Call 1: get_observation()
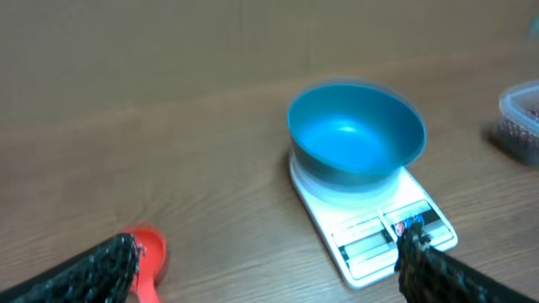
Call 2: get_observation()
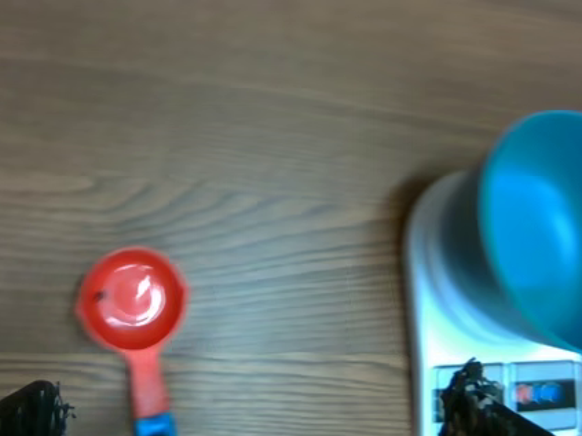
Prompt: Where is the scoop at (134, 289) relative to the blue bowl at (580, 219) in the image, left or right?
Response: left

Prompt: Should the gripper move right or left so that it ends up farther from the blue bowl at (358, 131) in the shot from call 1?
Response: left

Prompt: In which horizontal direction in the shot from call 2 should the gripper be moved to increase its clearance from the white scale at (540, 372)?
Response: left

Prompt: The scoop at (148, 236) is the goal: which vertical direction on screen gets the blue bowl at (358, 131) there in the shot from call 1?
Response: down

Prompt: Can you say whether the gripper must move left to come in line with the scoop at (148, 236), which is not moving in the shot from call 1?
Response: yes

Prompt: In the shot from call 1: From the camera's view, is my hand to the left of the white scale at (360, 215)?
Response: yes

